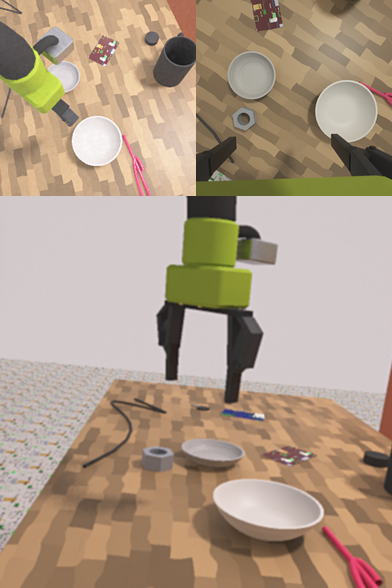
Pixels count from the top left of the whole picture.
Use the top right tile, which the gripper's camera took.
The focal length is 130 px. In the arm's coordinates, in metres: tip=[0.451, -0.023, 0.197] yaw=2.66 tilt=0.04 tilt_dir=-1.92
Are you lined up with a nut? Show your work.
Nut: at (239, 119)
Where the gripper would land: (287, 120)
Offset right in the picture ≈ -0.094 m
Offset up in the picture ≈ 0.006 m
Picture right, in the arm's axes = (cos(yaw), sin(yaw)) = (cos(2.66), sin(2.66)) = (-0.886, 0.463)
Picture up, in the arm's axes = (-sin(yaw), cos(yaw)) = (-0.463, -0.886)
Move = offset right * picture right + offset up * picture up = -0.094 * (-0.886, 0.463) + 0.006 * (-0.463, -0.886) = (0.081, -0.049) m
Goal = tip + move = (0.451, -0.023) + (0.081, -0.049) = (0.532, -0.072) m
Length of the move = sqrt(0.081^2 + (-0.049)^2) = 0.095 m
Lined up (within 0.02 m)? 0.095 >= 0.02, so no
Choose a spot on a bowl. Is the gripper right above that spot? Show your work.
Bowl: at (251, 75)
Where the gripper would land: (287, 120)
Offset right in the picture ≈ -0.071 m
Offset up in the picture ≈ 0.094 m
Picture right, in the arm's axes = (cos(yaw), sin(yaw)) = (cos(2.66), sin(2.66)) = (-0.886, 0.463)
Picture up, in the arm's axes = (-sin(yaw), cos(yaw)) = (-0.463, -0.886)
Move = offset right * picture right + offset up * picture up = -0.071 * (-0.886, 0.463) + 0.094 * (-0.463, -0.886) = (0.019, -0.116) m
Goal = tip + move = (0.451, -0.023) + (0.019, -0.116) = (0.470, -0.139) m
Length of the move = sqrt(0.019^2 + (-0.116)^2) = 0.118 m
Lined up (within 0.02 m)? 0.118 >= 0.02, so no
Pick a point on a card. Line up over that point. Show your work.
Card: at (266, 14)
Where the gripper would land: (287, 120)
Offset right in the picture ≈ -0.037 m
Offset up in the picture ≈ 0.214 m
Picture right, in the arm's axes = (cos(yaw), sin(yaw)) = (cos(2.66), sin(2.66)) = (-0.886, 0.463)
Picture up, in the arm's axes = (-sin(yaw), cos(yaw)) = (-0.463, -0.886)
Move = offset right * picture right + offset up * picture up = -0.037 * (-0.886, 0.463) + 0.214 * (-0.463, -0.886) = (-0.066, -0.207) m
Goal = tip + move = (0.451, -0.023) + (-0.066, -0.207) = (0.385, -0.230) m
Length of the move = sqrt((-0.066)^2 + (-0.207)^2) = 0.217 m
Already lined up (within 0.02 m)? 0.217 >= 0.02, so no
